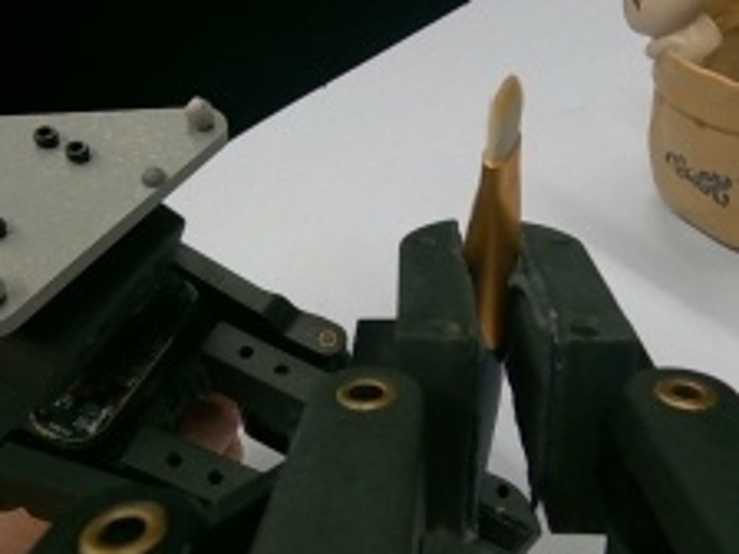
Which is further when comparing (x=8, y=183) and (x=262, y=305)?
(x=262, y=305)

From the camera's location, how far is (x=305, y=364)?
0.180 meters

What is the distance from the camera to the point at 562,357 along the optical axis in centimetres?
7.5

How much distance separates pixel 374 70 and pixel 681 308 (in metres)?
0.312

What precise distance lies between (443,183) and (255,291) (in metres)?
0.199

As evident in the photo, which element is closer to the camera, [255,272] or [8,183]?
[8,183]

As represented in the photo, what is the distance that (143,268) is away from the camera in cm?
14.6

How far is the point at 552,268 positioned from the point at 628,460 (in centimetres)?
2.7

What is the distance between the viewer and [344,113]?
1.530 ft

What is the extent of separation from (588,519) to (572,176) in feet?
0.890

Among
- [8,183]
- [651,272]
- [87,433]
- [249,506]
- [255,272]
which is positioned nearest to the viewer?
[249,506]

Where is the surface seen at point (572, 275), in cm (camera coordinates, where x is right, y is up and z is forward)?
(2.5, 0.0, 8.6)

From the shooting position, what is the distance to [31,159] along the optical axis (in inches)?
5.29

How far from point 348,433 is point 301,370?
113 millimetres

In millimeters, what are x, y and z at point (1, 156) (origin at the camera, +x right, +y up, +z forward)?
(-67, 22, 134)

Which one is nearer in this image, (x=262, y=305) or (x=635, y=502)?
(x=635, y=502)

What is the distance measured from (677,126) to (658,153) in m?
0.023

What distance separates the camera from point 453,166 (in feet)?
1.227

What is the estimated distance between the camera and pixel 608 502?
0.076m

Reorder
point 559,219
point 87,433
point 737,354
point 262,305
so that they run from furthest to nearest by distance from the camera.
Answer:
point 559,219, point 737,354, point 262,305, point 87,433

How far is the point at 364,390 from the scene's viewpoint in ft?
0.241

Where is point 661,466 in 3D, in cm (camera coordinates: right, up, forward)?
(2.5, -1.6, 6.1)

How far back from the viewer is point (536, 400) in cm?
8.1
